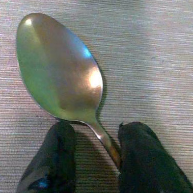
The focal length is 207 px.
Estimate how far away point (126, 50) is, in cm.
12.6
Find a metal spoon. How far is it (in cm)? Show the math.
Position in the image: (59, 70)
Edge pixels: (47, 111), (100, 69)
Size in the image = √((100 − 47)² + (111 − 69)²) = 68 px
Physical size ≈ 3.7 cm
Depth = focal length × physical size / size in the image = 207 × 3.7 / 68 = 11.3 cm
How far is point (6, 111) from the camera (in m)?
0.106
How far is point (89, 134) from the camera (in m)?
0.103
